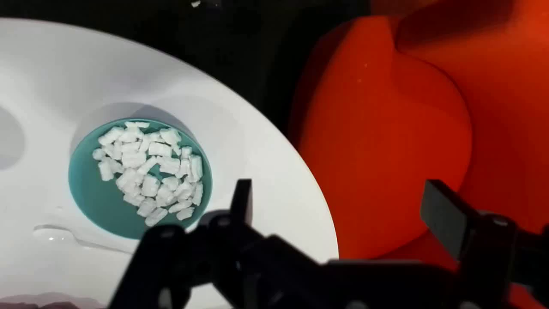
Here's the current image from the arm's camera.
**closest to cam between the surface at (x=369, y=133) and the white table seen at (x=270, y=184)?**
Between the surface at (x=369, y=133) and the white table seen at (x=270, y=184), the one that comes first in depth is the white table seen at (x=270, y=184).

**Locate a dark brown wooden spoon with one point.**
I can't find the dark brown wooden spoon in this picture.

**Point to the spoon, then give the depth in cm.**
(x=53, y=234), 48.3 centimeters

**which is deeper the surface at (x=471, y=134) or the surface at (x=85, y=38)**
Of the pair the surface at (x=471, y=134) and the surface at (x=85, y=38), the one farther out is the surface at (x=471, y=134).

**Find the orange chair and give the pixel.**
(x=382, y=164)

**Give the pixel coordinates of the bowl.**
(x=100, y=201)

